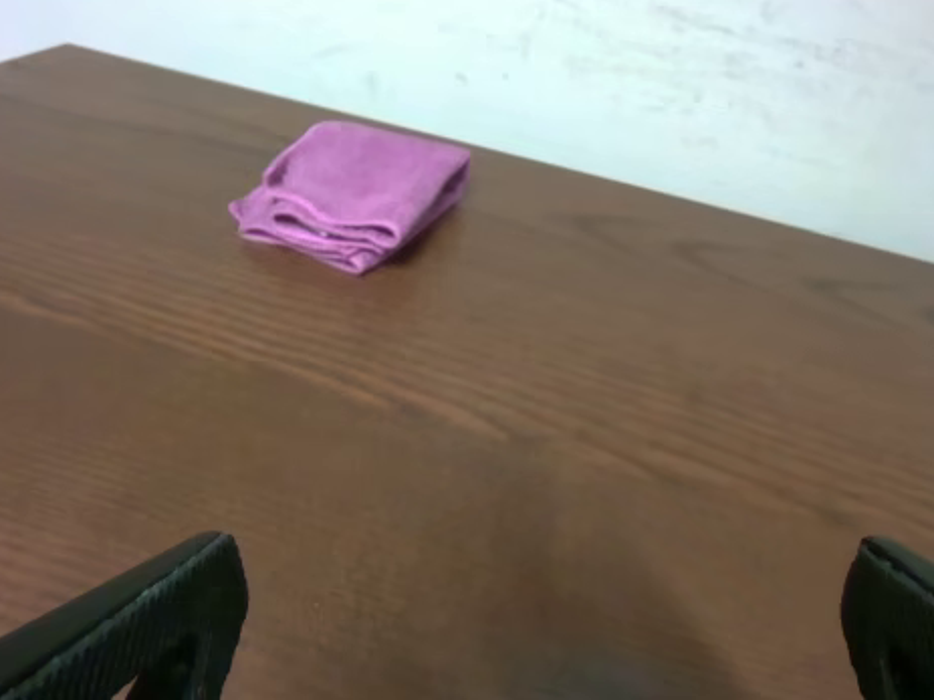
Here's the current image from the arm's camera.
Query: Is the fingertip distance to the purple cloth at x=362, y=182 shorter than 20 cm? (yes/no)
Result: no
